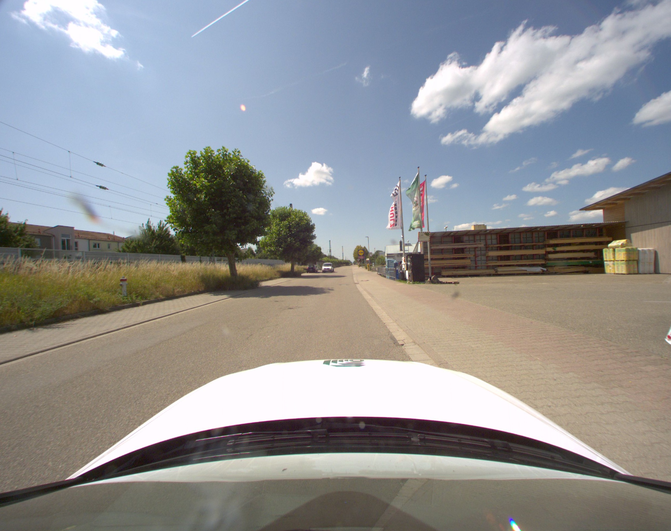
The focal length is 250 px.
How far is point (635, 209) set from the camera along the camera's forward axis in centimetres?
2730

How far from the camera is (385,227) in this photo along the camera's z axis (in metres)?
20.4

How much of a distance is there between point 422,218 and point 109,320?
18.8 m

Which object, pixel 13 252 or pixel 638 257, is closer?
pixel 13 252

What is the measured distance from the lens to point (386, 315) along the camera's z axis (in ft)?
24.8

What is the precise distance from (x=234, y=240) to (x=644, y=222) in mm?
40277

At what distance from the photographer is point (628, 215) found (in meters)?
28.2

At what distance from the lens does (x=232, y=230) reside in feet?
50.2

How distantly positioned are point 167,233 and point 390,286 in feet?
137

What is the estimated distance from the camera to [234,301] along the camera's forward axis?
11271 mm

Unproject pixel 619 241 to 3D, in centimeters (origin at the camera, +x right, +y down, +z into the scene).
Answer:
(3009, -242, 2706)

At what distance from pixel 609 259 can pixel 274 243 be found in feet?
126

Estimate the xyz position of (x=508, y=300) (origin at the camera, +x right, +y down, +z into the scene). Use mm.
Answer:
(5753, 1241, 8598)

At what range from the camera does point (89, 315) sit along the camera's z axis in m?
8.11

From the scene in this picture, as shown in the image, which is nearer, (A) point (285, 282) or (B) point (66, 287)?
(B) point (66, 287)

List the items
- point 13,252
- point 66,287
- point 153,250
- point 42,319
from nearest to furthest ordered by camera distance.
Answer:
point 42,319, point 66,287, point 13,252, point 153,250

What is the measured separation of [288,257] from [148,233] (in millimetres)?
25067

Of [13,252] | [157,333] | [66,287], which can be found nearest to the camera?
[157,333]

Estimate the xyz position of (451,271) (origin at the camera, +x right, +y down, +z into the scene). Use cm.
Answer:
(1475, 94, 3331)

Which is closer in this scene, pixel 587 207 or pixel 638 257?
pixel 638 257

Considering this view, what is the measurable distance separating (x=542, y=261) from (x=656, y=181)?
1154cm

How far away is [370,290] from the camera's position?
1461 cm

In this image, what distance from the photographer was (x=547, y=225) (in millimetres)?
29320
